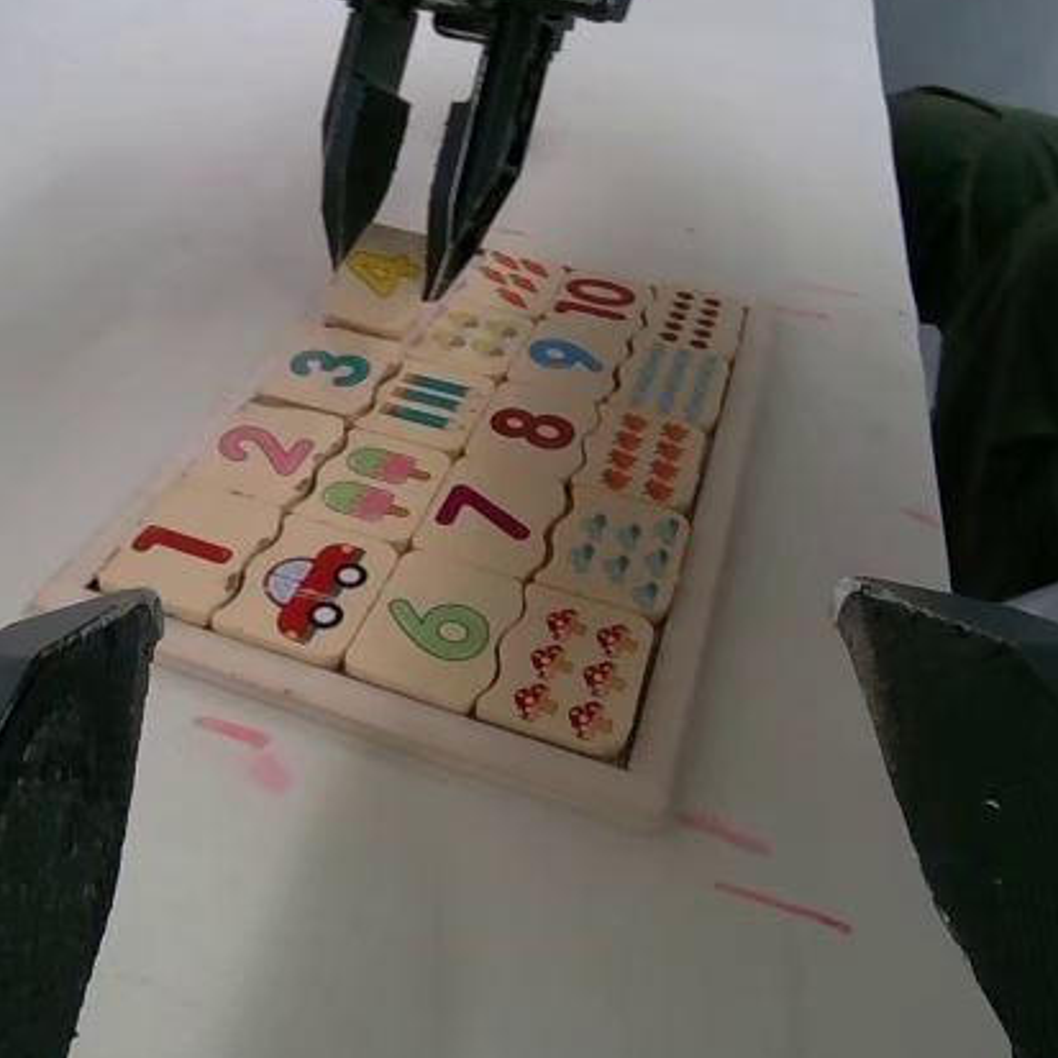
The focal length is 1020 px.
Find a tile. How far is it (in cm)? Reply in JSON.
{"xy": [426, 644], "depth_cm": 20.1}
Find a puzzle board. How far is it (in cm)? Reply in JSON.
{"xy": [444, 541], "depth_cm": 22.4}
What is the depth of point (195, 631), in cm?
20.2
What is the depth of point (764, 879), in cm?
17.0
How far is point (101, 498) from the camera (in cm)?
23.0
